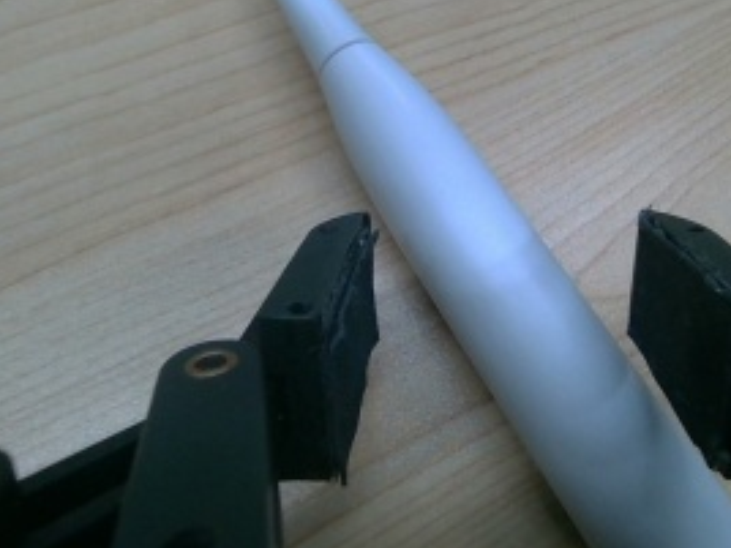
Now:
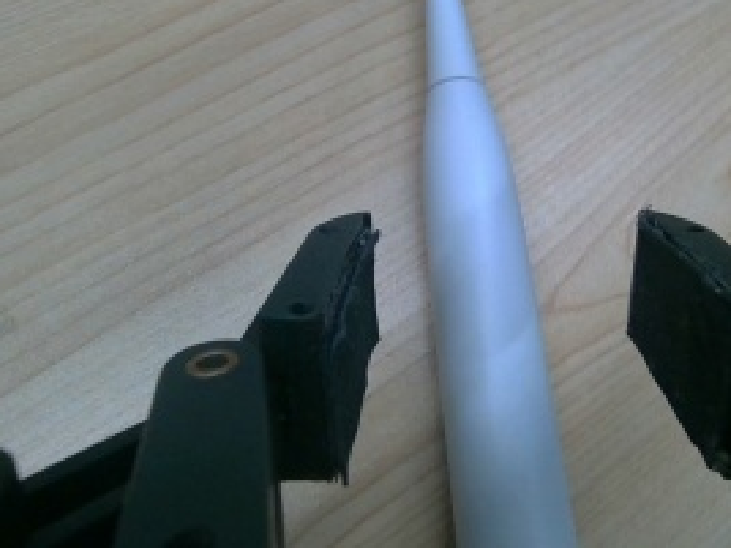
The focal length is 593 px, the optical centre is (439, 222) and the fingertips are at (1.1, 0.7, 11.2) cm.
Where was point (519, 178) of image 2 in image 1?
[540, 150]
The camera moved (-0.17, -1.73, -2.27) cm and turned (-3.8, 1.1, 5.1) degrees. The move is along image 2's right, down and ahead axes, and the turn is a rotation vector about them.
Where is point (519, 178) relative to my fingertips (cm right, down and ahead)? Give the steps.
In image 1: (540, 150)
Lens distortion: small
Corrected for the turn = (540, 150) rotated by (3.8, -1.1, -5.1) degrees = (521, 102)
Disparity in y = 102 - 178 = -76 px
Pixels from centre = 102 - 222 = -120 px
Depth = (focal length * move down - pixels from centre * move ahead) / disparity = (593 * (-1.73) - (-120) * (-2.27)) / (-76) = (-1025.89 - 272.4) / (-76) = -1298.29 / (-76) = 17.1 cm
Right of the camera = (x - centre x) * depth / focal length = (519 - 439) * 17.1 / 593 = 2.3 cm
Down from the camera = (y - centre y) * depth / focal length = (178 - 222) * 17.1 / 593 = -1.3 cm
From the fingertips = (right, down, depth) - fingertips = (2.3, -1.3, 17.1) - (1.1, 0.7, 11.2) = (1.2, -2.0, 5.9) cm
Between the fingers? no
